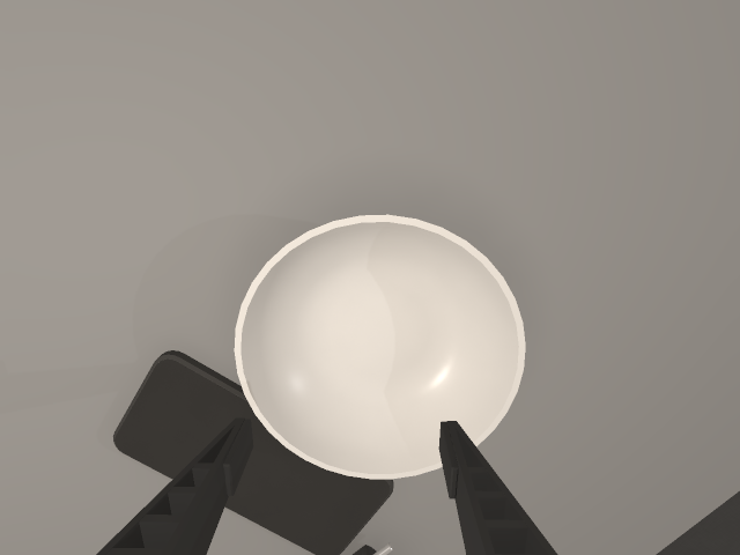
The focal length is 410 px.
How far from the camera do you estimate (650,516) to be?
0.25 m

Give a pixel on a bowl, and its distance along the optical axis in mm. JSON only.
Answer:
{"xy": [378, 345], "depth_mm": 221}

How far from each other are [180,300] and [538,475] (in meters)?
0.23

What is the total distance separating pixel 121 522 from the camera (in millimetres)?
265

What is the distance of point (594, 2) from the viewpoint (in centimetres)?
17.8

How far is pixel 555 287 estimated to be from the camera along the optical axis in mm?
213

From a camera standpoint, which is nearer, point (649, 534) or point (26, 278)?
point (26, 278)

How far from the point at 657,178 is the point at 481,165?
0.275 ft

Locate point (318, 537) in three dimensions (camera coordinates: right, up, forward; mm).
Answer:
(-32, -159, 253)

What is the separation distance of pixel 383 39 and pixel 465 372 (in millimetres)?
164

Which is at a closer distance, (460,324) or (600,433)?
(460,324)

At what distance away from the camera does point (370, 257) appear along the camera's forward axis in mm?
204

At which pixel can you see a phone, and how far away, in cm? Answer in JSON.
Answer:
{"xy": [272, 473], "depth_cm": 24.1}

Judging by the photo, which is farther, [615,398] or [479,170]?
[615,398]

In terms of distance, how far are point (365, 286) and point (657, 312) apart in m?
0.15

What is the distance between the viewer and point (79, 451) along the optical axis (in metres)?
0.25

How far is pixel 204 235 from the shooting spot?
21.1cm

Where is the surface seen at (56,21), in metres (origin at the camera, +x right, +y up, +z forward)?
(-0.141, 0.115, 0.185)

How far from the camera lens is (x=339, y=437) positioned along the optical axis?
0.22 m
